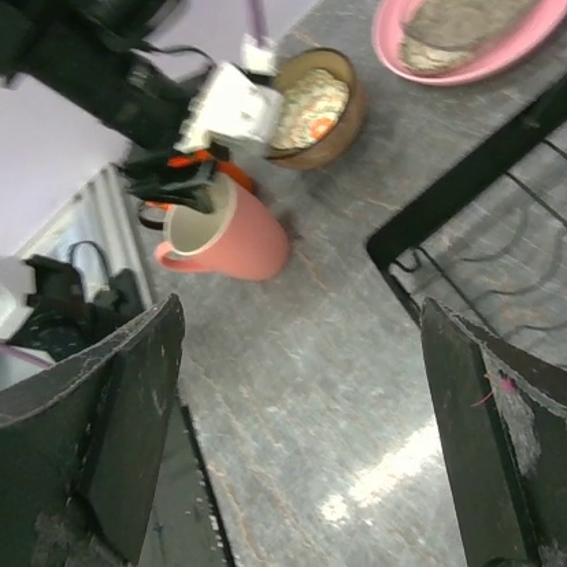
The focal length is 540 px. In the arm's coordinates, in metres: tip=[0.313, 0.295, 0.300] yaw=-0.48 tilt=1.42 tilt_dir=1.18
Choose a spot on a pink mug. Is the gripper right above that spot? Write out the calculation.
Pink mug: pixel (238, 241)
Spot straight below the gripper: (518, 451)
Gap right in the picture ~ -0.189 m
Gap up in the picture ~ 0.180 m
Picture right, in the arm's axes = (cos(yaw), sin(yaw)) = (cos(-0.48), sin(-0.48)) = (0.887, -0.462)
Picture up, in the arm's axes = (-sin(yaw), cos(yaw)) = (0.462, 0.887)
Move = gap right * picture right + gap up * picture up = -0.189 * (0.887, -0.462) + 0.180 * (0.462, 0.887) = (-0.084, 0.247) m
Target = tip + move = (0.313, 0.295) + (-0.084, 0.247) = (0.229, 0.542) m
Distance to move = sqrt((-0.084)**2 + 0.247**2) = 0.261 m
Lined up (within 0.02 m)? 0.261 >= 0.02, so no
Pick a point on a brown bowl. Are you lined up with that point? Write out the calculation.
Brown bowl: pixel (318, 155)
Spot straight below the gripper: (518, 451)
Gap right in the picture ~ -0.122 m
Gap up in the picture ~ 0.269 m
Picture right, in the arm's axes = (cos(yaw), sin(yaw)) = (cos(-0.48), sin(-0.48)) = (0.887, -0.462)
Picture up, in the arm's axes = (-sin(yaw), cos(yaw)) = (0.462, 0.887)
Move = gap right * picture right + gap up * picture up = -0.122 * (0.887, -0.462) + 0.269 * (0.462, 0.887) = (0.016, 0.295) m
Target = tip + move = (0.313, 0.295) + (0.016, 0.295) = (0.329, 0.590) m
Distance to move = sqrt(0.016**2 + 0.295**2) = 0.295 m
Lined up (within 0.02 m)? 0.295 >= 0.02, so no
